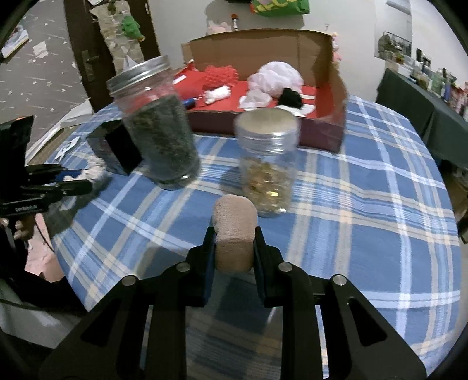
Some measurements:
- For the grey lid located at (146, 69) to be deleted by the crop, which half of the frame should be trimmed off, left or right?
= left
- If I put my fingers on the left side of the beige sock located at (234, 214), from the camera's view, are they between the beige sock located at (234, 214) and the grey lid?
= yes
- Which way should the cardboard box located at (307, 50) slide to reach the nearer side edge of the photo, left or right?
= right
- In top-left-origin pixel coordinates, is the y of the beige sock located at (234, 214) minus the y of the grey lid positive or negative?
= positive
